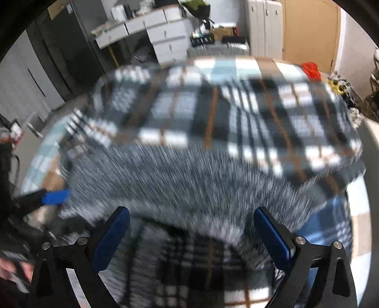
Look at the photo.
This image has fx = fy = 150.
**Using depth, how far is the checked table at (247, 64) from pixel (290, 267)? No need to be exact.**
445mm

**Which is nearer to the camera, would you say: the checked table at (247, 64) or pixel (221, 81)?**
Pixel (221, 81)

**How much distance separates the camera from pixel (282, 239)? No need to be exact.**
61mm

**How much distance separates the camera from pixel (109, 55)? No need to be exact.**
1237mm

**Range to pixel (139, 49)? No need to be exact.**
1249mm

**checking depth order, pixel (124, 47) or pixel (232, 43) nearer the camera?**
Pixel (232, 43)

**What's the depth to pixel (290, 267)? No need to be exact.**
44mm

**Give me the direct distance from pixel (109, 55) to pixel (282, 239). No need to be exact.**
1874mm

